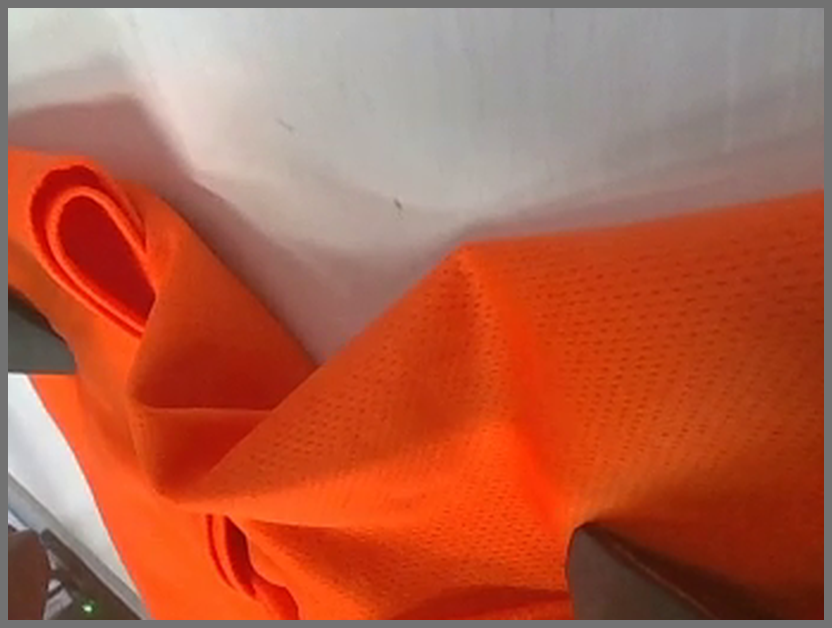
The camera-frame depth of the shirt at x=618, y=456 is 117 mm.
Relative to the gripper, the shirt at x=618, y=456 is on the right.
